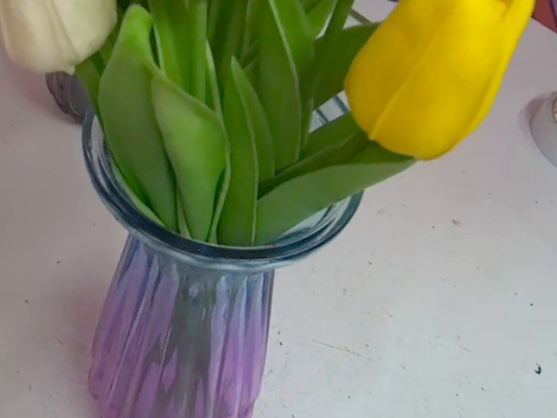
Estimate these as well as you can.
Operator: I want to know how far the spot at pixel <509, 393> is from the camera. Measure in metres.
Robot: Around 0.432 m
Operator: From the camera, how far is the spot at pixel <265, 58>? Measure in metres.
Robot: Around 0.176 m
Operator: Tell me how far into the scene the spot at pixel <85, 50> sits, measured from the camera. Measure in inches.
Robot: Around 5.9 in
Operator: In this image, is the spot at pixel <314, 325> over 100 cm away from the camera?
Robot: No
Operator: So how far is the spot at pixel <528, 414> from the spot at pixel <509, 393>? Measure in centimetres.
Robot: Around 1.6 cm
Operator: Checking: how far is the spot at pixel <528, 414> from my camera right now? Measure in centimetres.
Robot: Around 42.6 cm
